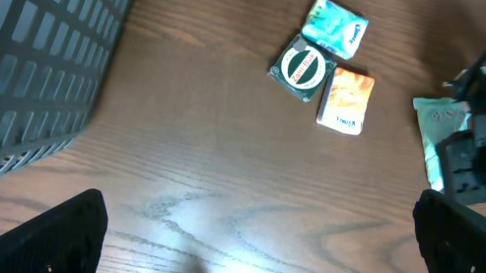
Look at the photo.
I need the width of the green packet at pixel 302,69. [cm] Reply in plain English.
Answer: Approximately 6.4 centimetres.
What distance is the green packet at pixel 302,69 from the camera at in cm? Reply in plain English.
Answer: 40.0 centimetres.
Say the depth of the pale mint soft plastic packet at pixel 443,114. [cm] Reply in plain English.
Answer: 41.8 centimetres, roughly.
